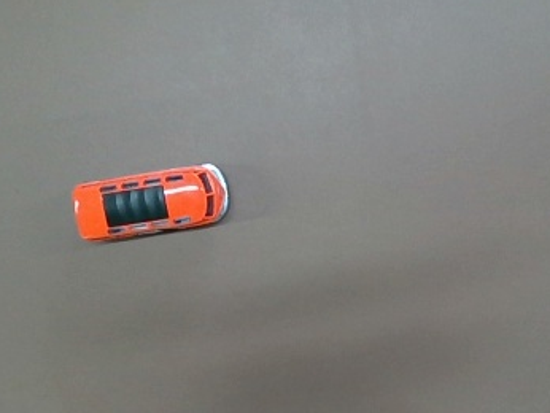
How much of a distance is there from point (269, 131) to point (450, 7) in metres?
0.188

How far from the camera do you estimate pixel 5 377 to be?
581mm

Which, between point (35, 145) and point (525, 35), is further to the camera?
point (35, 145)

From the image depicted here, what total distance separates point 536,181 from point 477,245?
77mm

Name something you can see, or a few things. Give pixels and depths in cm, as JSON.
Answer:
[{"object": "bus", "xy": [148, 207], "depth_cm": 50.9}]

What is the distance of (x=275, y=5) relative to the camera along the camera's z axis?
536mm

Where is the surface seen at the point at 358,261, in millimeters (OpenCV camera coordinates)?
(76, 50, 552)

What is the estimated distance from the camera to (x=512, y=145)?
1.753 ft

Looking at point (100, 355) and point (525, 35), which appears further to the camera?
point (100, 355)

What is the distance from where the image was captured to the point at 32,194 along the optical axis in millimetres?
564

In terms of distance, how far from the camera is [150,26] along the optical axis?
544 millimetres

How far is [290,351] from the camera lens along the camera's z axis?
1.849ft

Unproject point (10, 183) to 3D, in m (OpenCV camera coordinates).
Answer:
(-0.233, -0.020, 0.564)

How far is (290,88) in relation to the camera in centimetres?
54.2

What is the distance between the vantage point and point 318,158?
1.792ft

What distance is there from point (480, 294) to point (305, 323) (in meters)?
0.162

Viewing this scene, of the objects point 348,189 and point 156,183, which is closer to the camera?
point 156,183

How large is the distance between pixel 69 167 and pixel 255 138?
166mm
